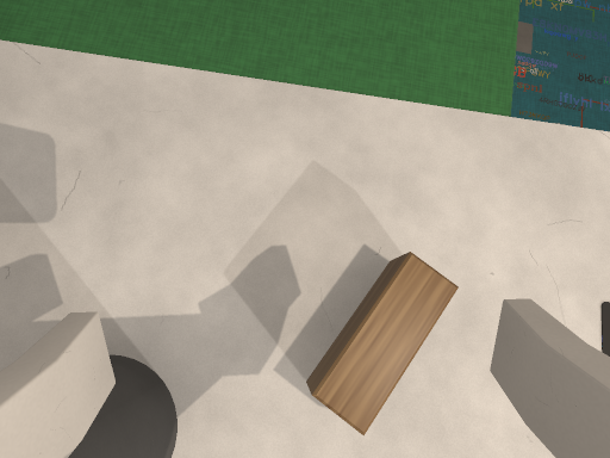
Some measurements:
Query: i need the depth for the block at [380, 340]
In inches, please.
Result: Around 7.1 in.
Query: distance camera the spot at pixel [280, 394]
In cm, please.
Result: About 20.8 cm from the camera.
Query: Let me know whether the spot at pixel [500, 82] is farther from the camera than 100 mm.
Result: Yes
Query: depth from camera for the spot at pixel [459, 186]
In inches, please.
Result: Depth: 9.5 in.
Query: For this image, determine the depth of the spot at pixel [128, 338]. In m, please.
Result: 0.208 m.
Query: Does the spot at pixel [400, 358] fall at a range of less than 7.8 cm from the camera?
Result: No
